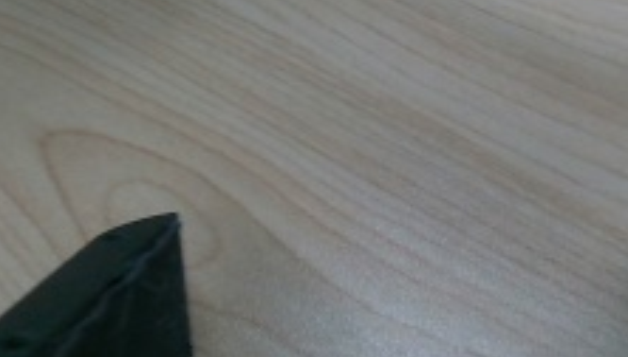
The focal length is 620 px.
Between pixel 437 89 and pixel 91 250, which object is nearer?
pixel 91 250

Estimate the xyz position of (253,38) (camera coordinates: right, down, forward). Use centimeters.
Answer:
(-1.3, -3.0, 13.6)

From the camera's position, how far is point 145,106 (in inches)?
5.12

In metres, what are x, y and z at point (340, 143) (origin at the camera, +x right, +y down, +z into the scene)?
(0.006, -0.007, 0.120)

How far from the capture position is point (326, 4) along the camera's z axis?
0.458 ft

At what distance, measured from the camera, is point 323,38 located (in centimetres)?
13.4

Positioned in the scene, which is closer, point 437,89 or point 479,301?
point 479,301

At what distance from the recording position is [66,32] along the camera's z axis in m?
0.143

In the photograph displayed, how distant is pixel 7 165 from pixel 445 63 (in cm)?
8.9

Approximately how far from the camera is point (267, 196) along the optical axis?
116mm

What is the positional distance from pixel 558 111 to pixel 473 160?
2.1cm

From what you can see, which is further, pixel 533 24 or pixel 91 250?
pixel 533 24

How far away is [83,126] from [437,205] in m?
0.072

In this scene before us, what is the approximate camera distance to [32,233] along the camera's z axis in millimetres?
117

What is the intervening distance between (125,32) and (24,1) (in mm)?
27

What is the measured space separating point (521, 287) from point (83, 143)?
88 mm

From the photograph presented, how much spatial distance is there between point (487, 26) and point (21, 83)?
99 millimetres

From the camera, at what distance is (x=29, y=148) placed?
0.127 meters

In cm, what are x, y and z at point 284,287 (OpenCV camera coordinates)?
(-0.5, 1.9, 10.6)

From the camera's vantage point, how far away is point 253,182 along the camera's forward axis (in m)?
0.118

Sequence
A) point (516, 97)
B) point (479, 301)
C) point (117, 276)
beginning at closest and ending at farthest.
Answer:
point (117, 276) < point (479, 301) < point (516, 97)

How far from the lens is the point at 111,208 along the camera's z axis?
11.8 centimetres

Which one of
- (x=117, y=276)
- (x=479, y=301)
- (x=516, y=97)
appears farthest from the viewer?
(x=516, y=97)
